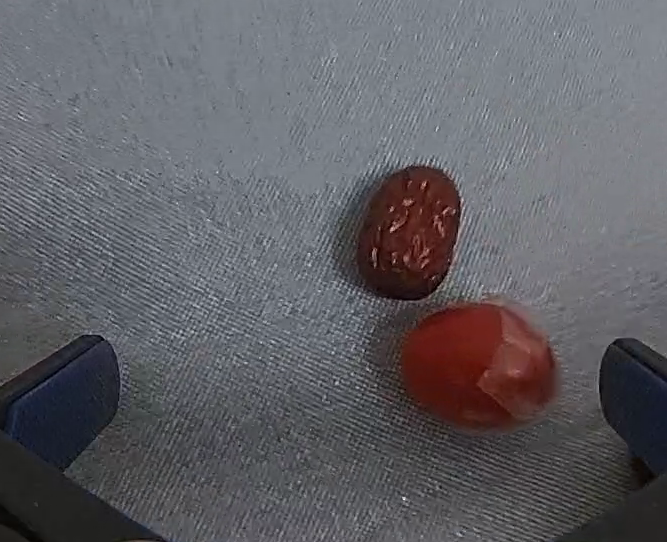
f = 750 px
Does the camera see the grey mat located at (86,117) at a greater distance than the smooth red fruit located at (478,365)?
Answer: yes
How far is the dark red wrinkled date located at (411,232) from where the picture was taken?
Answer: 16.6 cm
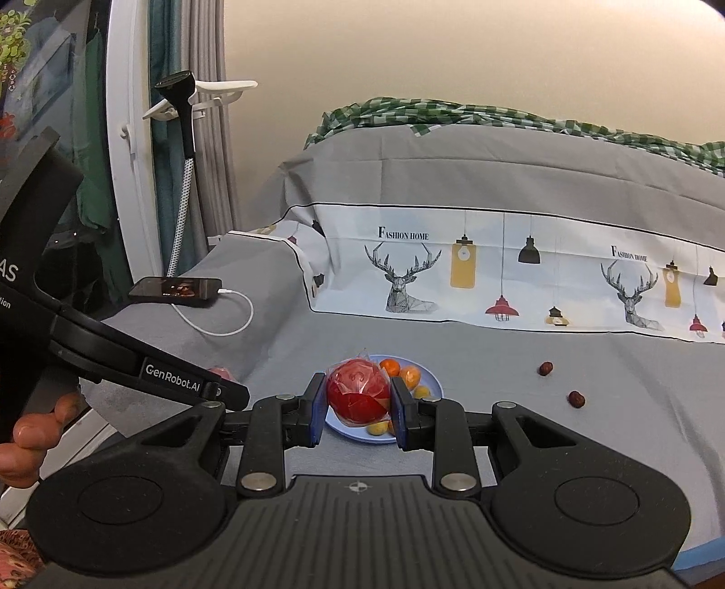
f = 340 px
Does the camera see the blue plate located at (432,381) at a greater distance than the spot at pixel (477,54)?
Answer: no
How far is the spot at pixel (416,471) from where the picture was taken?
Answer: 40.1 cm
